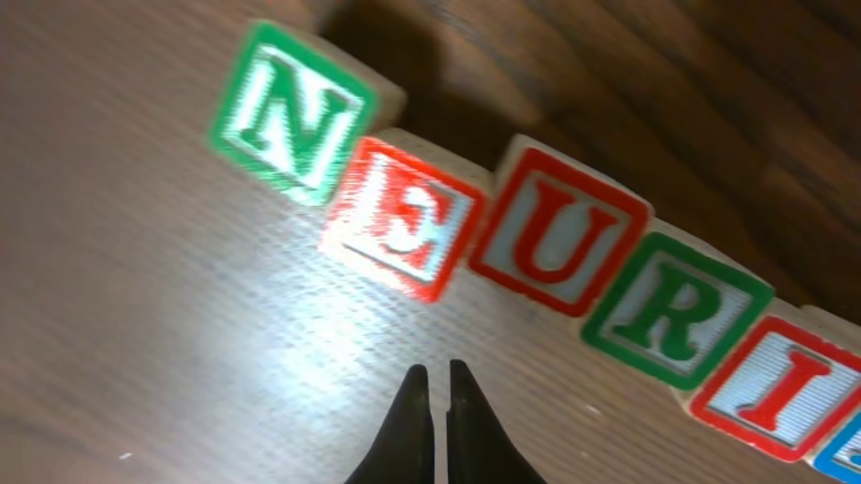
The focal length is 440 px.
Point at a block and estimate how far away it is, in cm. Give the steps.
Location: (306, 98)
Opposite edges: (233, 73), (354, 148)
Apparent span = sqrt((354 - 233)**2 + (148 - 73)**2) = 142 px
Real span ~ 2.9 cm
Depth = focal length * real span / apparent span = 440 * 2.9 / 142 = 9.0 cm
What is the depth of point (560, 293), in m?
0.094
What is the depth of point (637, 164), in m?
0.113
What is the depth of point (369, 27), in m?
0.111
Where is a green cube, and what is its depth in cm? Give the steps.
Location: (680, 308)
Opposite edges: (615, 280), (733, 343)
Apparent span = sqrt((733 - 615)**2 + (343 - 280)**2) = 134 px
Real span ~ 2.9 cm
Depth = focal length * real span / apparent span = 440 * 2.9 / 134 = 9.5 cm
